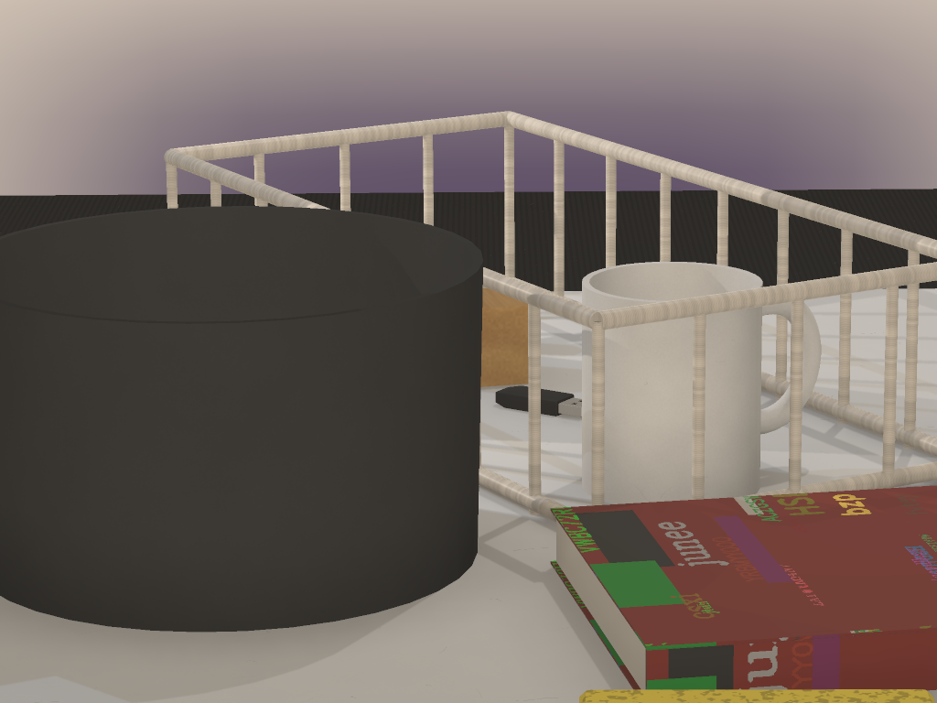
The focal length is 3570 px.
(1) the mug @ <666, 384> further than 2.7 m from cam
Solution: No
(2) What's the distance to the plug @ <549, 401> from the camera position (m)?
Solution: 1.57
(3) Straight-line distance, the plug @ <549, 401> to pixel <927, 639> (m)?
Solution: 0.38
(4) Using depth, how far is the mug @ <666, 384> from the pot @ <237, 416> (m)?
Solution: 0.22
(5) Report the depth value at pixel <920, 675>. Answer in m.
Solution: 1.22
